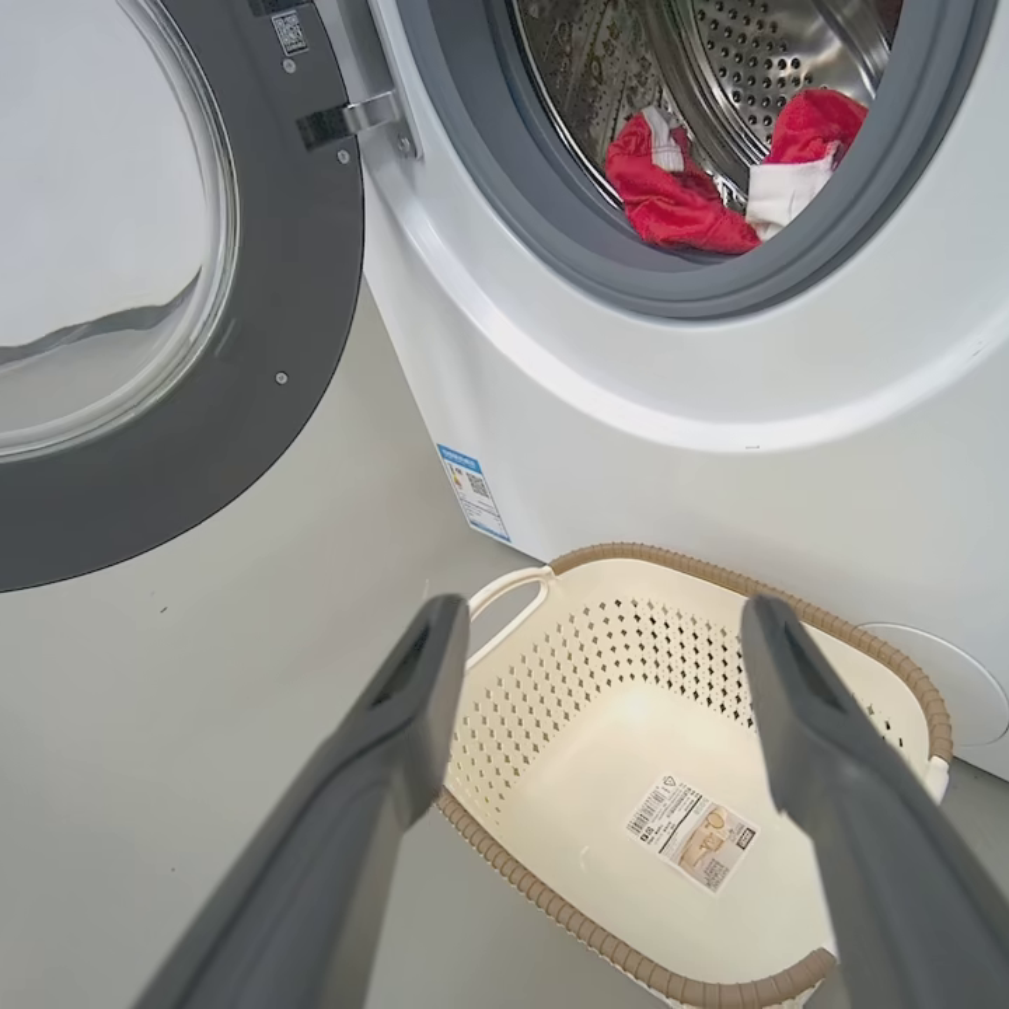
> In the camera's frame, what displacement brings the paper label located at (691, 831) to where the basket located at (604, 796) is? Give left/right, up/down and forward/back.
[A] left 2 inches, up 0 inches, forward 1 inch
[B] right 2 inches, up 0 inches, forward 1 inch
[A] left 2 inches, up 0 inches, forward 1 inch
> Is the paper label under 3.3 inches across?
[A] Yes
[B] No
[A] Yes
